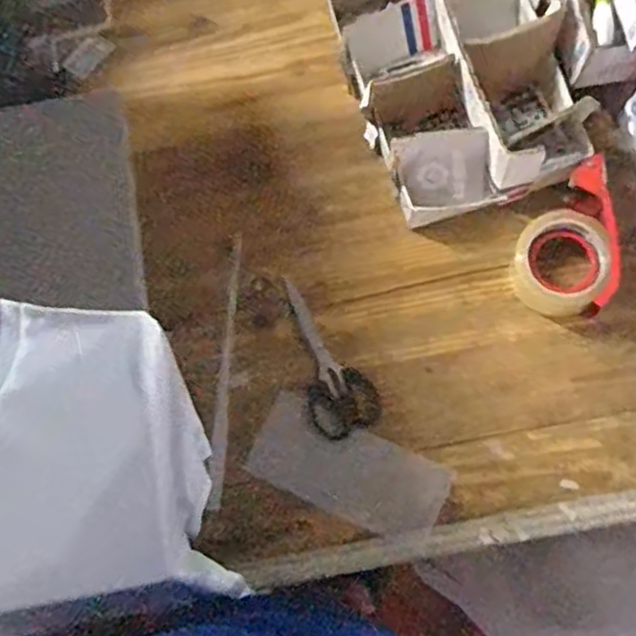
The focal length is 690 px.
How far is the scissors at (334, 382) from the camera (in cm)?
72.0
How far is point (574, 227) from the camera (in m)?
0.679
